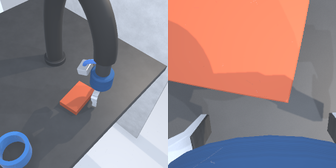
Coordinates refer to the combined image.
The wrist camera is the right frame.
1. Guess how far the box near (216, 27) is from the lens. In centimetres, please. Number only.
9.9
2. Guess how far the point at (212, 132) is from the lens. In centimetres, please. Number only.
13.8
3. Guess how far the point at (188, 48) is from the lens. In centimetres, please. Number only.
10.2
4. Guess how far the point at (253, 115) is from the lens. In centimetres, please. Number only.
13.2
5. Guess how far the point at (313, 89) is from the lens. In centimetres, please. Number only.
12.5
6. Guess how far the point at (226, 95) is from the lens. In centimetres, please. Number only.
13.0
